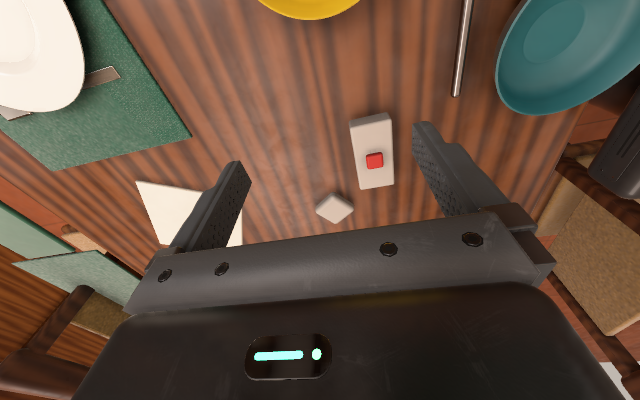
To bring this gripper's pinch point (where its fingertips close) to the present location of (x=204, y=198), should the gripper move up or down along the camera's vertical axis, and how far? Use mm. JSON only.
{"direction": "down", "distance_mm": 28}

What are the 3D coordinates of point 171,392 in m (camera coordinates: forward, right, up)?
(0.049, -0.031, -0.041)

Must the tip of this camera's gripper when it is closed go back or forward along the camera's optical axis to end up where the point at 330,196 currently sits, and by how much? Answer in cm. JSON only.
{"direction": "forward", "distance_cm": 28.5}

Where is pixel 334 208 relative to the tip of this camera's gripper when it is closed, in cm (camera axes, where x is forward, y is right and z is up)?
(29.7, 2.6, -4.6)

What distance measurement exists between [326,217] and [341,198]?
53 millimetres

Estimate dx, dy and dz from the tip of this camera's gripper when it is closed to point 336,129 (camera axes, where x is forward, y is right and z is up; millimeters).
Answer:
(212, 24, 82)

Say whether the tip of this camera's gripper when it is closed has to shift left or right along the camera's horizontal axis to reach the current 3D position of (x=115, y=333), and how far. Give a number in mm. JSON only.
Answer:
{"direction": "left", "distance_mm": 58}

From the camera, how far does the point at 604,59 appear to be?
27.1 centimetres

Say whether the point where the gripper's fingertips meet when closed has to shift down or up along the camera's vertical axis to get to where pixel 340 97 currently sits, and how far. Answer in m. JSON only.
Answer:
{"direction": "up", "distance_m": 0.118}

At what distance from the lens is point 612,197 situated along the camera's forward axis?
0.562 metres

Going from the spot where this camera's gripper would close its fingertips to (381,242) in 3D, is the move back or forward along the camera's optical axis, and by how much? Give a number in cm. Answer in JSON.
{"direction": "back", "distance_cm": 8.8}

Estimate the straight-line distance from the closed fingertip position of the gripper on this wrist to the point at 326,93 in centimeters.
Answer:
21.5

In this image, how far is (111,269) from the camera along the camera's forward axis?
65.5 cm

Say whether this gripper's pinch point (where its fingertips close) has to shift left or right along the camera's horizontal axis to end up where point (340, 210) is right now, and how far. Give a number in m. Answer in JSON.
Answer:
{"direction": "right", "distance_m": 0.038}

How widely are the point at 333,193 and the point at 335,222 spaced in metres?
0.070

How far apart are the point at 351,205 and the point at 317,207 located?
67 millimetres

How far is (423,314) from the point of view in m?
0.048

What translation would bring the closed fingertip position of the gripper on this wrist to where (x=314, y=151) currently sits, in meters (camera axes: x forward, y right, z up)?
(0.239, -0.012, 0.053)

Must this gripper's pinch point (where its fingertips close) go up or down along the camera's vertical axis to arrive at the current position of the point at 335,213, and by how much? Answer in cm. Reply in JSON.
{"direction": "down", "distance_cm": 5.6}

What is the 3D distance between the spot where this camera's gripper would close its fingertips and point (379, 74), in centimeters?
22.5
